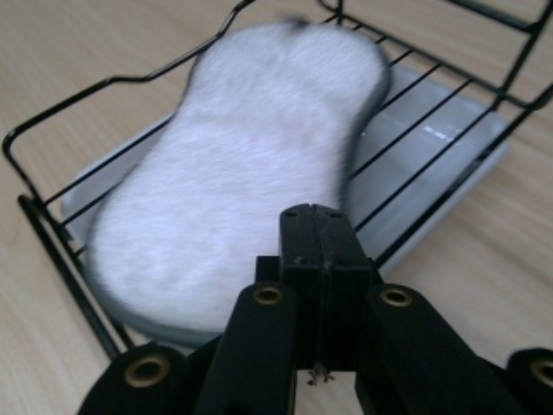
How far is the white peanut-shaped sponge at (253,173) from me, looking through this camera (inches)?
Approx. 5.5 inches.
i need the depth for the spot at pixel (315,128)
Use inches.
Approx. 5.8 inches.
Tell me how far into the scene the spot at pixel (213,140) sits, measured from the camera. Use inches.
Approx. 5.8 inches.
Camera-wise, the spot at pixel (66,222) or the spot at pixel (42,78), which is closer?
The spot at pixel (66,222).
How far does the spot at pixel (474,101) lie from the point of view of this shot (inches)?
Approx. 7.3 inches.
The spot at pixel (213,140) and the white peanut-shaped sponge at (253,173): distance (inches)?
Approx. 0.9 inches.
